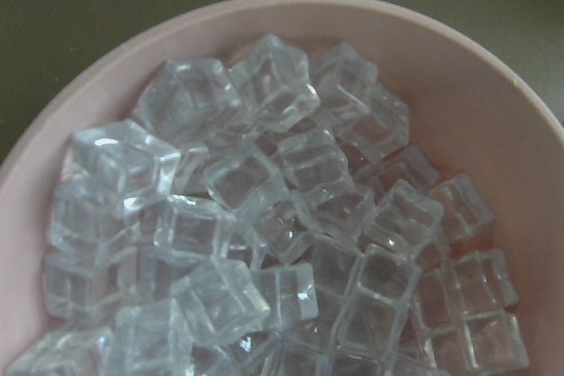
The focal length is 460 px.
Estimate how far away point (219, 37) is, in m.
0.142
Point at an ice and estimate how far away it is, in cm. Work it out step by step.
Position in the image: (133, 164)
Endpoints: (92, 128), (162, 196)
Apparent span = √((162 − 92)² + (196 − 128)²) = 98 px
Real span ≈ 3.1 cm
Depth = focal length × real span ÷ apparent span = 460 × 3.1 ÷ 98 = 14.6 cm
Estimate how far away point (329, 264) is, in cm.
19.3
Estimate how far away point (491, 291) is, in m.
0.192
